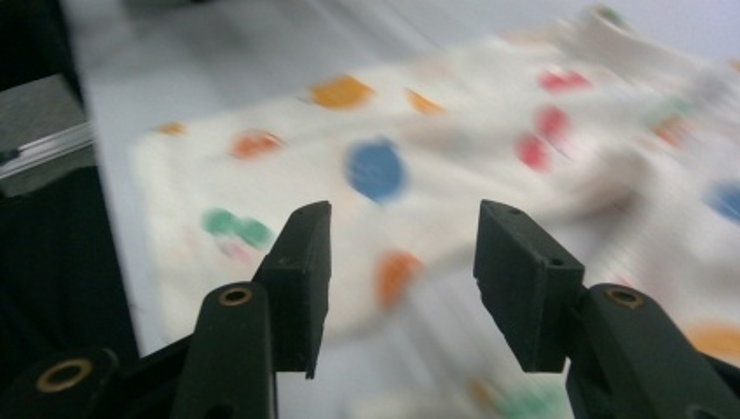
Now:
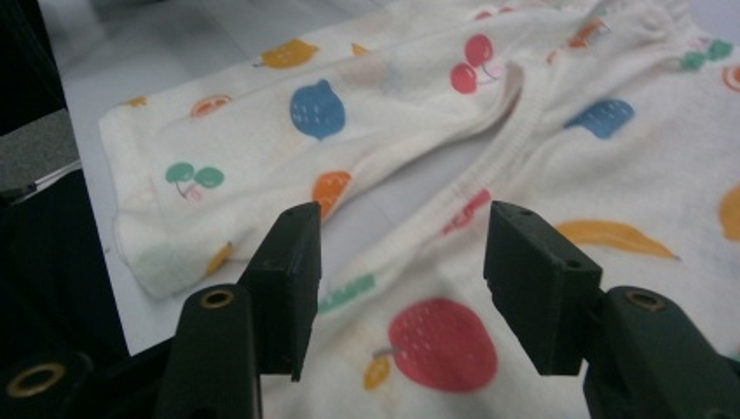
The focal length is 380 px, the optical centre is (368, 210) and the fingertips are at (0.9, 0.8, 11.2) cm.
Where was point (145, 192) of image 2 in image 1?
[181, 243]
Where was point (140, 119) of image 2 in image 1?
[175, 150]
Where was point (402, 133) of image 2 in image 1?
[468, 209]
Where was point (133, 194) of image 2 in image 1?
[169, 244]
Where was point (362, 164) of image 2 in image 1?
[424, 241]
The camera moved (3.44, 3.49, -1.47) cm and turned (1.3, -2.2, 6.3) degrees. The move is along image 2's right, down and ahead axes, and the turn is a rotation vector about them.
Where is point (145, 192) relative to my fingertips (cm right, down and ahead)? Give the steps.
Match in image 1: (181, 243)
Lens distortion: small
With the camera's turn undone = (181, 243) rotated by (-1.3, 2.2, -6.3) degrees = (203, 270)
Shift in y = 270 - 192 = 78 px
Pixels from centre = 270 - 210 = 60 px
Depth = (focal length * move down - pixels from centre * move ahead) / shift = (380 * 3.49 - 60 * (-1.47)) / 78 = (1326.2 - (-88.2)) / 78 = 1414.4 / 78 = 18.1 cm
Right of the camera = (x - centre x) * depth / focal length = (145 - 368) * 18.1 / 380 = -10.6 cm
Down from the camera = (y - centre y) * depth / focal length = (192 - 210) * 18.1 / 380 = -0.9 cm
Offset = (right, down, depth) - fingertips = (-10.6, -0.9, 18.1) - (0.9, 0.8, 11.2) = (-11.5, -1.7, 6.9) cm
Between the fingers? no
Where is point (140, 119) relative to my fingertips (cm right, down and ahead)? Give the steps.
Match in image 1: (175, 150)
Lens distortion: small
With the camera's turn undone = (175, 150) rotated by (-1.3, 2.2, -6.3) degrees = (189, 180)
Shift in y = 180 - 119 = 61 px
Pixels from centre = 180 - 210 = -30 px
Depth = (focal length * move down - pixels from centre * move ahead) / shift = (380 * 3.49 - (-30) * (-1.47)) / 61 = (1326.2 - 44.1) / 61 = 1282.1 / 61 = 21.0 cm
Right of the camera = (x - centre x) * depth / focal length = (140 - 368) * 21.0 / 380 = -12.6 cm
Down from the camera = (y - centre y) * depth / focal length = (119 - 210) * 21.0 / 380 = -5.0 cm
Offset = (right, down, depth) - fingertips = (-12.6, -5.0, 21.0) - (0.9, 0.8, 11.2) = (-13.5, -5.8, 9.8) cm
Between the fingers? no
